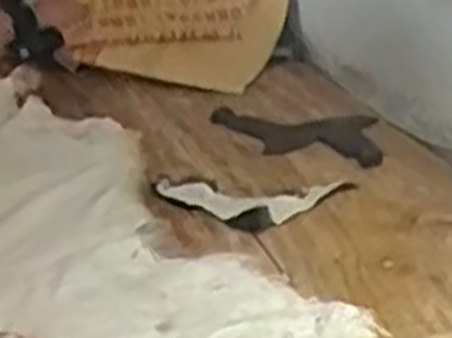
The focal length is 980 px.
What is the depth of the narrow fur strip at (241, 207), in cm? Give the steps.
Opposite edges: (152, 184), (354, 187)
Real span: about 22.7 cm
Span in pixels = sqrt((354 - 152)^2 + (187 - 184)^2) = 202 px
Distance = focal length * real span / span in pixels = 980 * 22.7 / 202 = 110.1 cm
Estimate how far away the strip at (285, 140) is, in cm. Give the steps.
Opposite edges: (211, 115), (373, 125)
Real span: about 21.2 cm
Span in pixels = sqrt((373 - 211)^2 + (125 - 115)^2) = 162 px
Distance = focal length * real span / span in pixels = 980 * 21.2 / 162 = 128.2 cm
